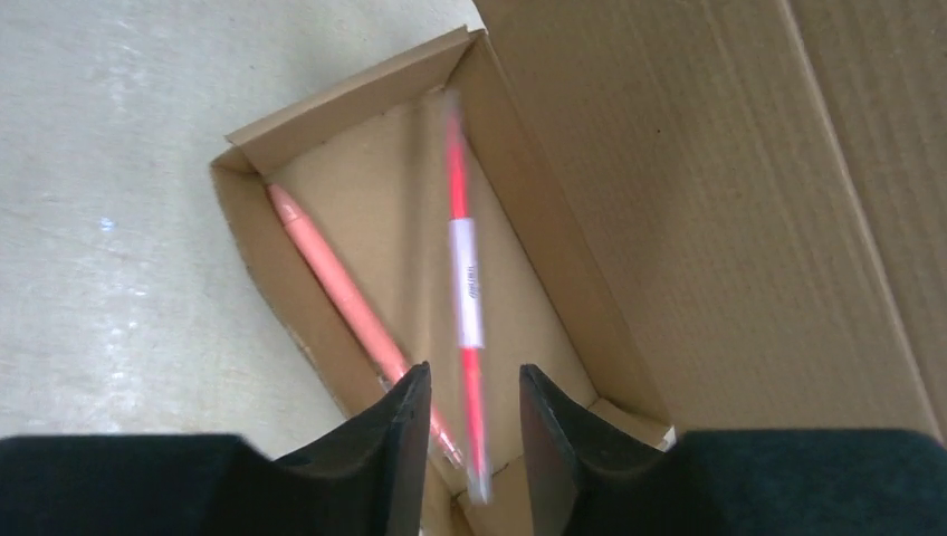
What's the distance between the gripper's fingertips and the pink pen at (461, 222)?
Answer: The pink pen at (461, 222) is 3.4in away.
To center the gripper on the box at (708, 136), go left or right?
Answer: right
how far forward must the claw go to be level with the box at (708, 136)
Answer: Still 1.2in.
